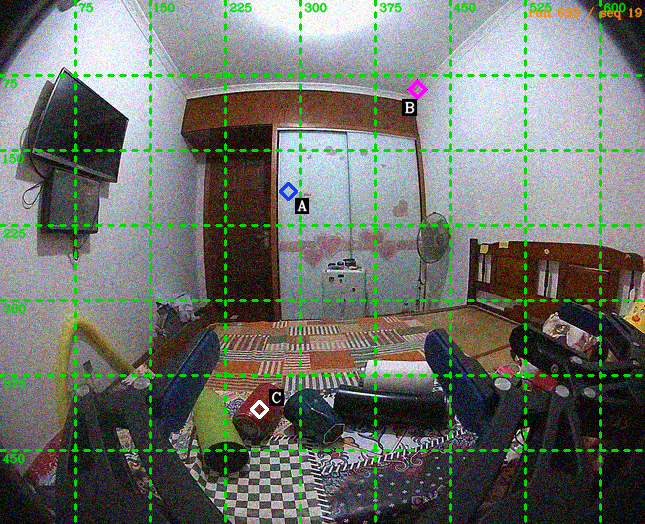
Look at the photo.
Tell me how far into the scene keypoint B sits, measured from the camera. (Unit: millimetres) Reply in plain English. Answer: The range from the camera to keypoint B is 2119 mm.
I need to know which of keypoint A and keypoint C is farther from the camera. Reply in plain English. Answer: Between keypoint A and keypoint C, the greater distance from the camera belongs to keypoint A.
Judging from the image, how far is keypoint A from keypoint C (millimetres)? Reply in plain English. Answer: The estimated distance from keypoint C to keypoint A is 2168 mm.
